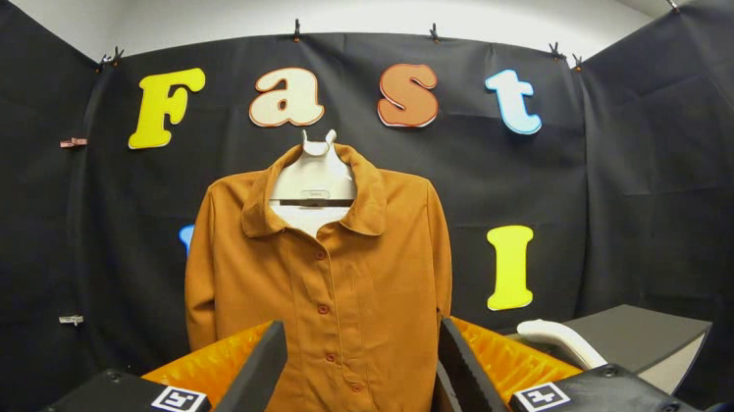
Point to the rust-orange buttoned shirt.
(318, 302)
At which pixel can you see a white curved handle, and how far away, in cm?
(562, 340), 43.0 centimetres
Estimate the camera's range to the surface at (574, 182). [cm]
104.8
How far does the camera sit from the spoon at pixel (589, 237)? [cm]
Spoon not visible
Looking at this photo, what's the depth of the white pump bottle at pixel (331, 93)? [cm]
No white pump bottle in view
